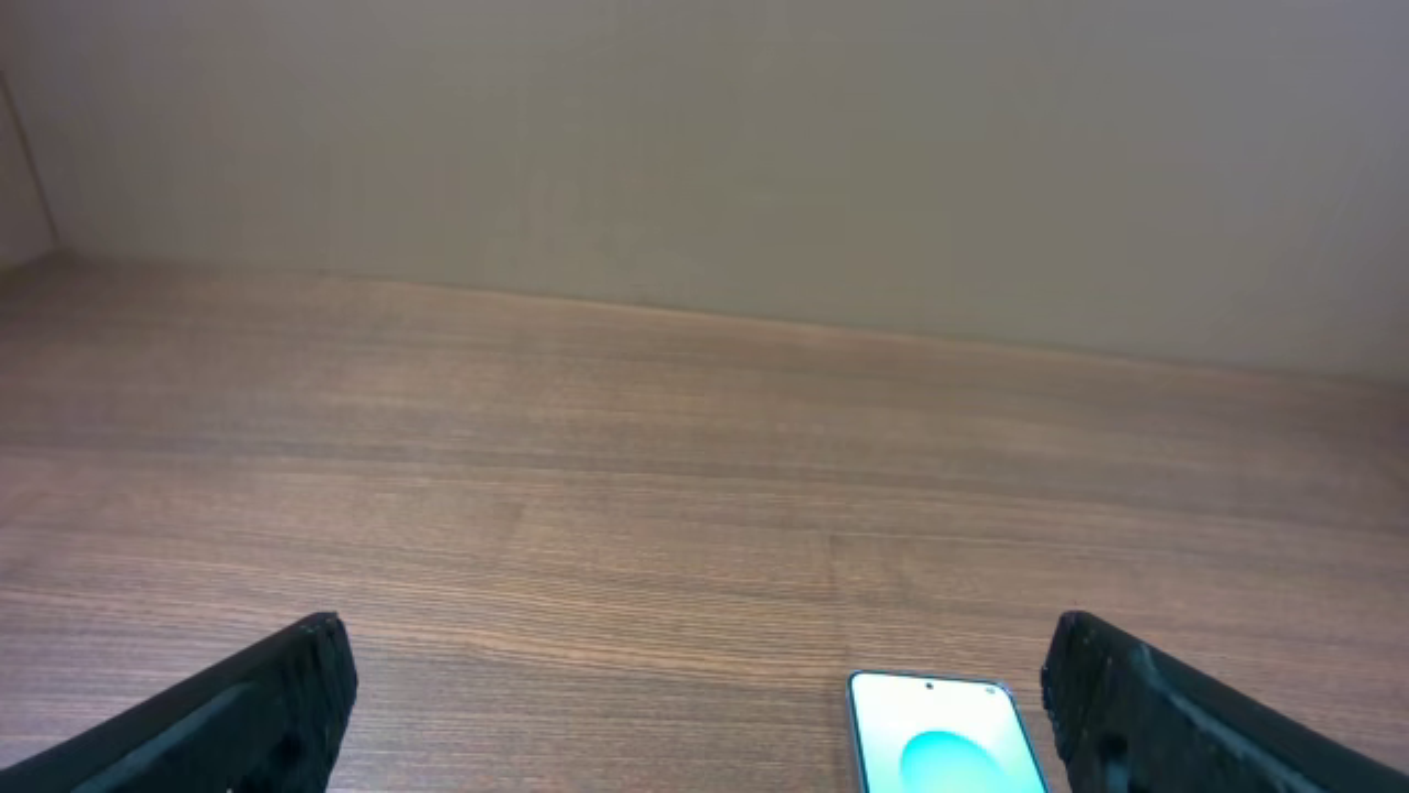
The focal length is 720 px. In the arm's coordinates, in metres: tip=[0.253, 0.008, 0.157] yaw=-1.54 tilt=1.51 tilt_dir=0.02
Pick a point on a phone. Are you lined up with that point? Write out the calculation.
Phone: at (936, 725)
Where the gripper would land if lowered straight down: below the image
Offset right in the image ≈ 0.109 m
Offset up in the image ≈ 0.112 m
Image right, in the arm's axes = (cos(yaw), sin(yaw)) = (cos(-1.54), sin(-1.54)) = (0.031, -1.000)
Image up, in the arm's axes = (-sin(yaw), cos(yaw)) = (1.000, 0.031)
Move = offset right × image right + offset up × image up = 0.109 × (0.031, -1.000) + 0.112 × (1.000, 0.031) = (0.115, -0.106) m
New position = tip + move = (0.253, 0.008) + (0.115, -0.106) = (0.368, -0.098) m
Length of the move = √(0.115² + (-0.106)²) = 0.156 m
Lined up (within 0.02 m)? 0.156 ≥ 0.02, so no
